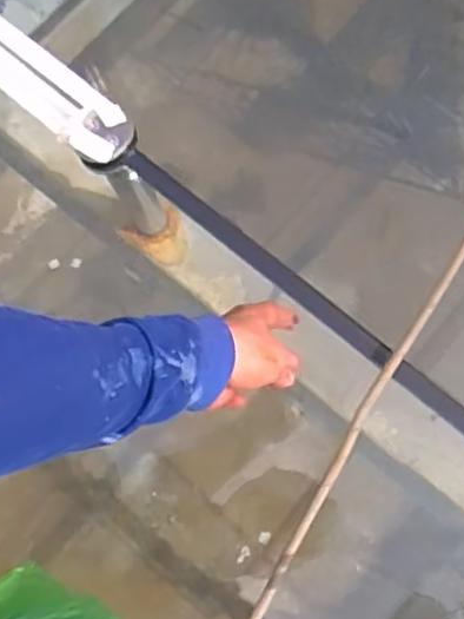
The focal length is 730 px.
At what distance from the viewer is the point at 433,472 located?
1.032m

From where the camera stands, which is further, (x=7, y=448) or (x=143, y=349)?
(x=143, y=349)

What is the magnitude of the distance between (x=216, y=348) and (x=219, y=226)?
1.313 ft

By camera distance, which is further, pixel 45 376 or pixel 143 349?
pixel 143 349

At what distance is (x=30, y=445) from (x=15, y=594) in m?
0.367

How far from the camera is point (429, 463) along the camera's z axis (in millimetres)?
1031

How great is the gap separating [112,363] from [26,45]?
64.9 cm

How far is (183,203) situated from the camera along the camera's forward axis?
0.886 metres

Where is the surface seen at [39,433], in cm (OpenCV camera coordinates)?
(-9.6, 6.3, 37.9)

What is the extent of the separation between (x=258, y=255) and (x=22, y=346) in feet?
1.704

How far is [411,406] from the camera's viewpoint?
103.0 centimetres

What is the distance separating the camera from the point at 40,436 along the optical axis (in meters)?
0.381

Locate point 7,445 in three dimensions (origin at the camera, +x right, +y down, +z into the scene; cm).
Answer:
(-10.7, 6.6, 36.4)

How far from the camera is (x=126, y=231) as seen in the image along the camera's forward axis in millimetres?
1122

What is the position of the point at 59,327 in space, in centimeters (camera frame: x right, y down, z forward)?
(-9.2, 1.0, 40.9)

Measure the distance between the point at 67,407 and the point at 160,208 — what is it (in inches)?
29.17

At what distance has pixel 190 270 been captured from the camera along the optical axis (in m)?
1.141

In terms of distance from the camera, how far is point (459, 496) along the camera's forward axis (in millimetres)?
1016

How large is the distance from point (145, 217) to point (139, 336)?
2.237ft

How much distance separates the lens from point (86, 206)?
1.220 meters
